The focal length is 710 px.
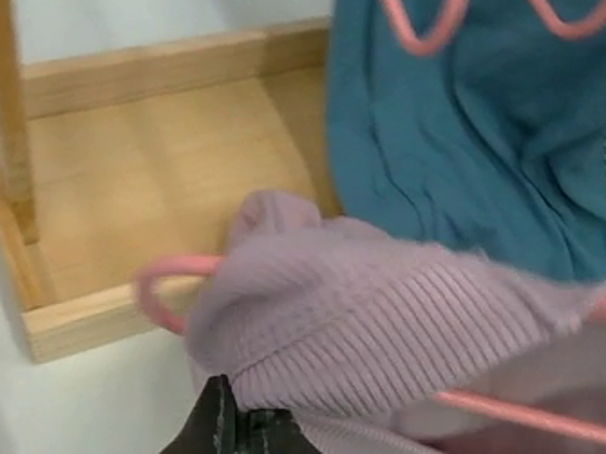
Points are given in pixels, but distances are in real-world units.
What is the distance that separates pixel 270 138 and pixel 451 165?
165 mm

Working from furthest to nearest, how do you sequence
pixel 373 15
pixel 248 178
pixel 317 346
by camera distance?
pixel 248 178, pixel 373 15, pixel 317 346

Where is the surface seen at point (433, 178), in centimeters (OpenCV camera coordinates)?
(10.5, -3.8, 59.0)

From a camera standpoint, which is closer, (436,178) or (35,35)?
(436,178)

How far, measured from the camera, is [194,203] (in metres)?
0.591

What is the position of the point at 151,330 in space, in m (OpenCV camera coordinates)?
(-0.113, 0.077, 0.515)

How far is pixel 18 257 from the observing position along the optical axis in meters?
0.468

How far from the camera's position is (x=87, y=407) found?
18.46 inches

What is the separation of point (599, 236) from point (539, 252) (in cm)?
6.4

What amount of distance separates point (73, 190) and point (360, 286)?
0.474 meters

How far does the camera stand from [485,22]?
0.554 m

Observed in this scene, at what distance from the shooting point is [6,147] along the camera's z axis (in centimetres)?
43.6

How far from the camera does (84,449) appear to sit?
1.479ft

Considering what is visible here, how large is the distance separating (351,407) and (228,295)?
0.034 metres

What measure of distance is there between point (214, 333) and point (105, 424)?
1.166ft

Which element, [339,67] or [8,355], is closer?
[8,355]

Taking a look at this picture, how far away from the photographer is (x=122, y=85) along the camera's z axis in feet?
2.045

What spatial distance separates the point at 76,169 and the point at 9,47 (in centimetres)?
21.6

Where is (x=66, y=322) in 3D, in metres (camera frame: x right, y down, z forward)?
(-0.156, 0.063, 0.451)

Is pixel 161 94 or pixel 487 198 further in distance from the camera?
pixel 161 94

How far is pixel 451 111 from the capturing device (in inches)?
23.82

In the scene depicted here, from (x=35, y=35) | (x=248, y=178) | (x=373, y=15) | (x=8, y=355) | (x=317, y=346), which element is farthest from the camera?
(x=35, y=35)

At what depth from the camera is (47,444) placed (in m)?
0.447
